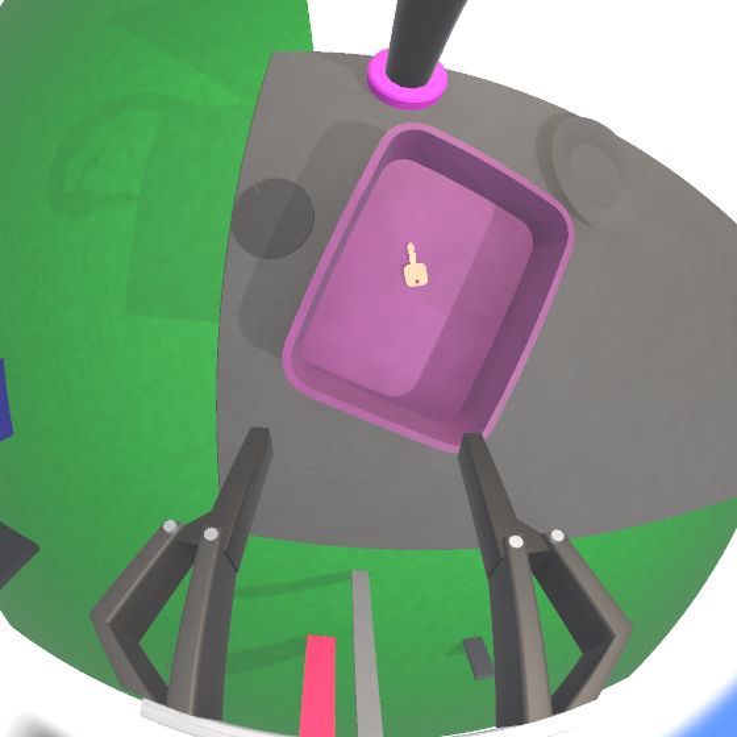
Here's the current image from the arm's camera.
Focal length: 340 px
the bin @ (442,325)–the coaster @ (273,219) distance (cm): 20.7
the key @ (415,270) camera depth (cm): 32.9
farther from lens, the surface at (36,303) or the bin @ (442,325): surface at (36,303)
deeper object, the surface at (124,432) vs the coaster @ (273,219): surface at (124,432)
true distance the surface at (36,303) to the surface at (550,266) (cm): 209.3
lens-to-surface at (98,557) distance (cm): 144.2
the surface at (432,600) camera distance (cm): 157.8
